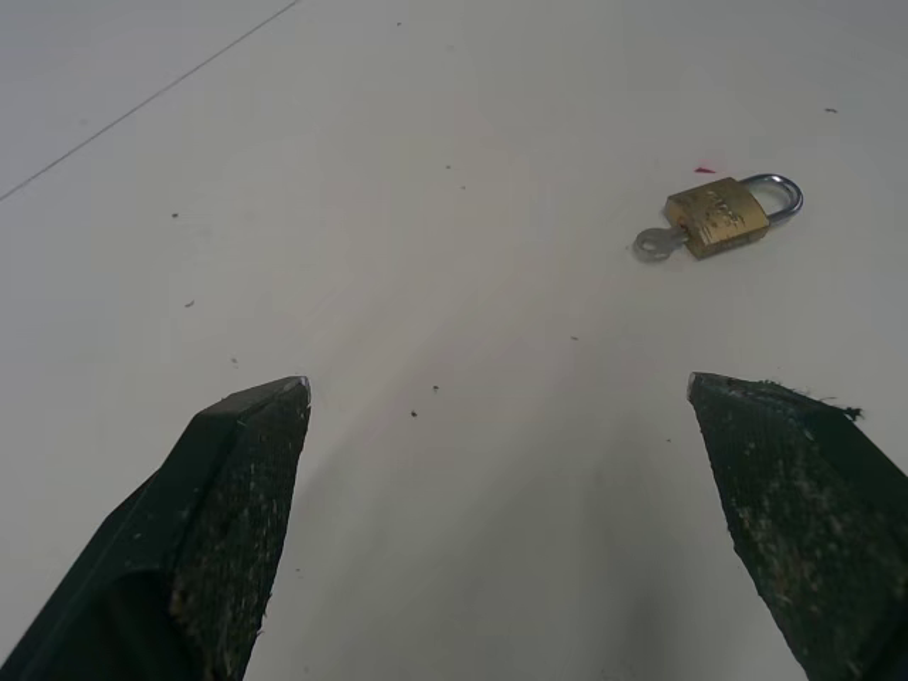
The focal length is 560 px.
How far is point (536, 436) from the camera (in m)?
0.147
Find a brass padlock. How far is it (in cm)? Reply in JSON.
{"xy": [717, 216], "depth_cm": 17.0}
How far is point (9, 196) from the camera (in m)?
0.214
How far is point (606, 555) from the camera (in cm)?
12.6
